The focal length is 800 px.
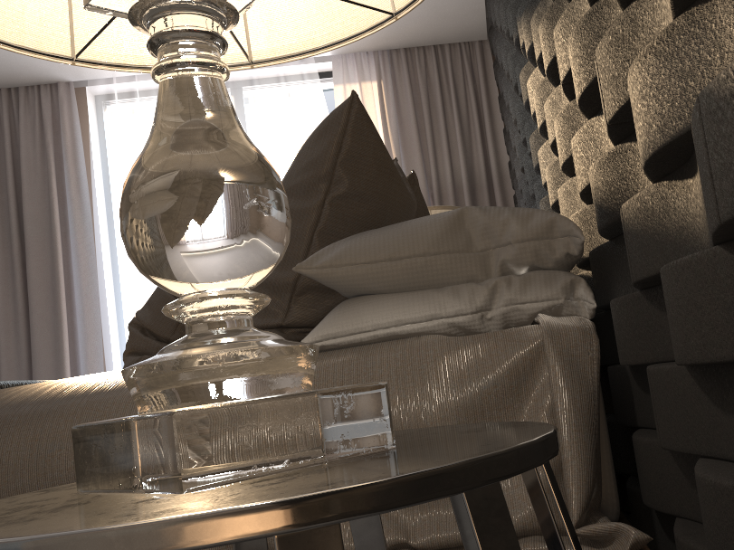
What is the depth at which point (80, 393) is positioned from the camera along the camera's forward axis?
133 centimetres

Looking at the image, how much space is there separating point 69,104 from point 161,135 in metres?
4.59

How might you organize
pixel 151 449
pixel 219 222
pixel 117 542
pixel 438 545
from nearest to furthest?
pixel 117 542 < pixel 151 449 < pixel 219 222 < pixel 438 545

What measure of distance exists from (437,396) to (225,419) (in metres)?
0.66

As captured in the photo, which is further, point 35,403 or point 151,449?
point 35,403

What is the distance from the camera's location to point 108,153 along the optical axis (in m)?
4.79

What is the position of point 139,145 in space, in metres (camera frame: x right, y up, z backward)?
(-1.32, 0.76, -4.85)

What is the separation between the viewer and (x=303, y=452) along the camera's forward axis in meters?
0.53

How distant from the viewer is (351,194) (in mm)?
1612

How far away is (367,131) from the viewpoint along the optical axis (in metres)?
1.59

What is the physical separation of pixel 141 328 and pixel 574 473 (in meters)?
1.24

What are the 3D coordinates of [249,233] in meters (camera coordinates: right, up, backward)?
(-0.08, 0.03, -0.58)

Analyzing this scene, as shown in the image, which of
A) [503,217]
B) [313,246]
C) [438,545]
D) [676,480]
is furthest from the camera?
[313,246]

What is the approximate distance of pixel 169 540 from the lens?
376 mm

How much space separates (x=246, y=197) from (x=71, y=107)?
4.64 m

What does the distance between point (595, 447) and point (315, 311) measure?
0.71 m

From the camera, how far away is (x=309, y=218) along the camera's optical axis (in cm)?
162

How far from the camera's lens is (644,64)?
2.37 feet

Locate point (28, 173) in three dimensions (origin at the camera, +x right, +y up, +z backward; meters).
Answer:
(-1.89, 0.57, -4.72)

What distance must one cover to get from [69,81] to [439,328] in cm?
423

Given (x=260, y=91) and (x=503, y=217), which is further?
(x=260, y=91)

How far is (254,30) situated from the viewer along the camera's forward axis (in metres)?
0.88

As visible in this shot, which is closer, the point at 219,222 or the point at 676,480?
the point at 219,222
